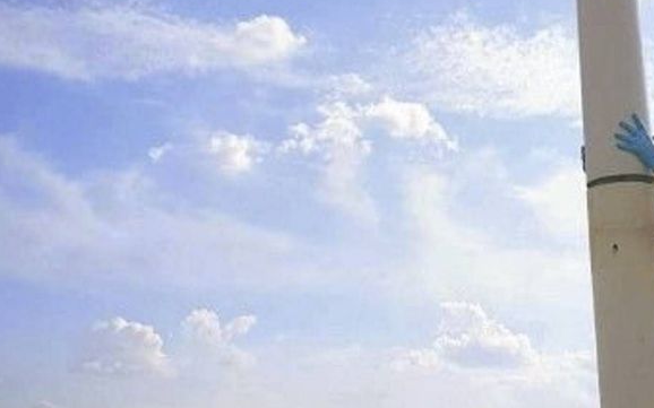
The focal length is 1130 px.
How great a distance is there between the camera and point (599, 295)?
704 cm

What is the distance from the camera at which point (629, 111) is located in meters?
7.21

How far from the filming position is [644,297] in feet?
22.7

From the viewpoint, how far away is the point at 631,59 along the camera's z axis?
7413 mm

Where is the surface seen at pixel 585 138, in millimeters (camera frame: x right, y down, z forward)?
(1701, -434, 7356)

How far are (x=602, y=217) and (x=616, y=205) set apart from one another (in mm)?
116

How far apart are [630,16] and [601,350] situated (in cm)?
229

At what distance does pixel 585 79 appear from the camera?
7450 millimetres

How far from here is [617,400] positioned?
6.85 m

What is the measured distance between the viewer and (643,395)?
6.79 metres

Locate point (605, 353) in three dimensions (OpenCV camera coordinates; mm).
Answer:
(1744, 934, 6931)

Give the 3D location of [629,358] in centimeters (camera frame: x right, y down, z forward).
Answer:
(187, 96, 685)

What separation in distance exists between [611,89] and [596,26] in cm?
50

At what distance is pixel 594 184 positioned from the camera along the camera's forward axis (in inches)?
283

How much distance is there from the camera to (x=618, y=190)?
7.05 m

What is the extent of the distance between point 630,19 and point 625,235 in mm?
1556
